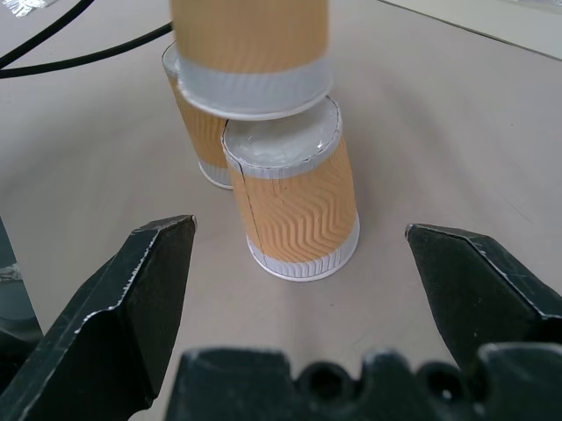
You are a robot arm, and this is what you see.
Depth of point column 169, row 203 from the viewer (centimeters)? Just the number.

24.6

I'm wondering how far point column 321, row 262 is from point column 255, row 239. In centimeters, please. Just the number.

3.7

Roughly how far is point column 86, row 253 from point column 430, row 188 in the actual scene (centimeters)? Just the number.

23.1

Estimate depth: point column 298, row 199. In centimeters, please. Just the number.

14.5

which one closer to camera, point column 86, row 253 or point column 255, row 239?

point column 255, row 239

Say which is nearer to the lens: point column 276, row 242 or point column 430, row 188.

point column 276, row 242

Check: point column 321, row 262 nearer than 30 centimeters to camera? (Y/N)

Y

